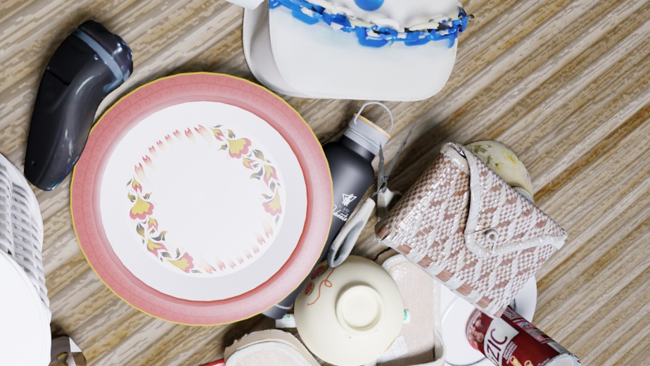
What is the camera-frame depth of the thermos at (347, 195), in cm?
63.4
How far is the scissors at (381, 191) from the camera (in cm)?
63.9
